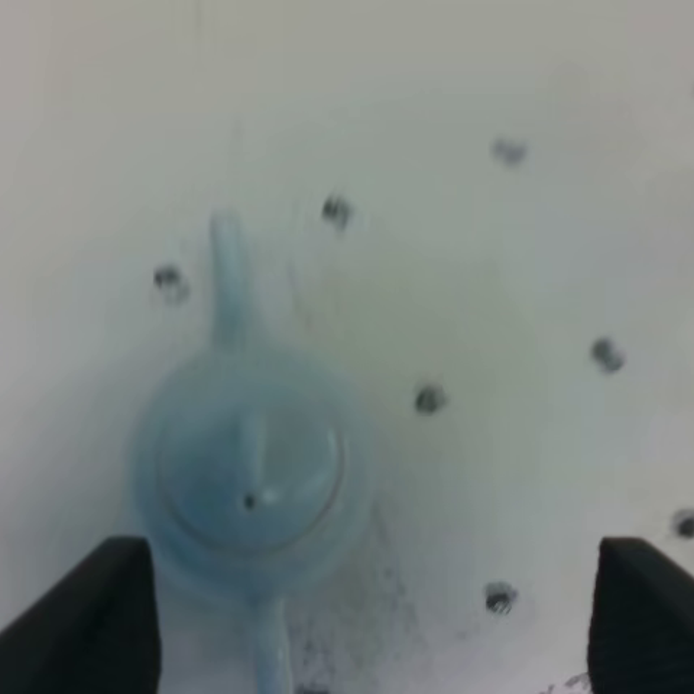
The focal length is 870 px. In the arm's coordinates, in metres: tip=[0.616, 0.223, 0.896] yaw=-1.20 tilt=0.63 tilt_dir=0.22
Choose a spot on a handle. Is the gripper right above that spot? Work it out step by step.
Handle: pixel (268, 629)
Spot straight below the gripper: (312, 557)
Offset right in the image: about -0.015 m
Offset up in the image: about -0.023 m
Image right, in the arm's axes = (cos(yaw), sin(yaw)) = (cos(-1.20), sin(-1.20)) = (0.362, -0.932)
Image up, in the arm's axes = (-sin(yaw), cos(yaw)) = (0.932, 0.362)
Move = offset right * image right + offset up * image up = -0.015 * (0.362, -0.932) + (-0.023) * (0.932, 0.362) = (-0.027, 0.006) m
New position = tip + move = (0.616, 0.223) + (-0.027, 0.006) = (0.589, 0.229) m
Length of the move = sqrt((-0.027)^2 + 0.006^2) = 0.028 m
Lined up (within 0.02 m)? 0.028 >= 0.02, so no
